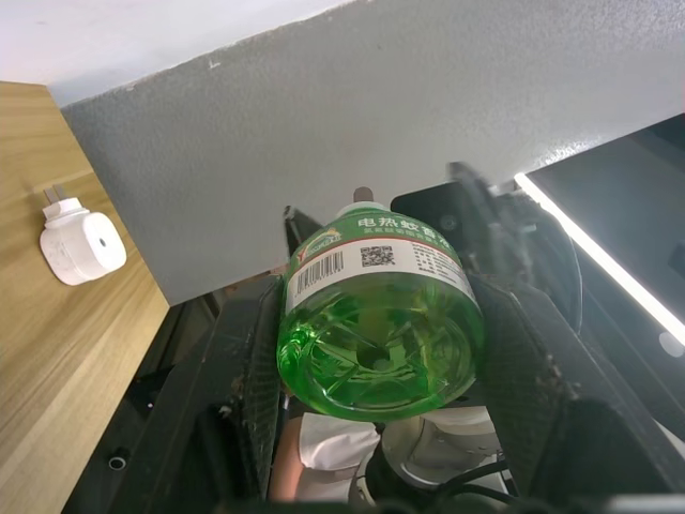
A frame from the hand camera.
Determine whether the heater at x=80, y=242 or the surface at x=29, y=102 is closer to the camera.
heater at x=80, y=242

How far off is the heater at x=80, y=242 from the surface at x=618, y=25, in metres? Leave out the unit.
0.86

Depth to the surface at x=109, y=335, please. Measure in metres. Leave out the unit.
0.39

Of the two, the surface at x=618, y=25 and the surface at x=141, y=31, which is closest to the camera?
surface at x=141, y=31

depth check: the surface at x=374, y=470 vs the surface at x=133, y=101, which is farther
surface at x=133, y=101

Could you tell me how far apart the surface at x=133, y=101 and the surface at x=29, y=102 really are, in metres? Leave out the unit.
0.23

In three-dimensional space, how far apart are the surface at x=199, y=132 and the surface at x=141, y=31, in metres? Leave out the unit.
0.27

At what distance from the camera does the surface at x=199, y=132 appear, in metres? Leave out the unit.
0.67

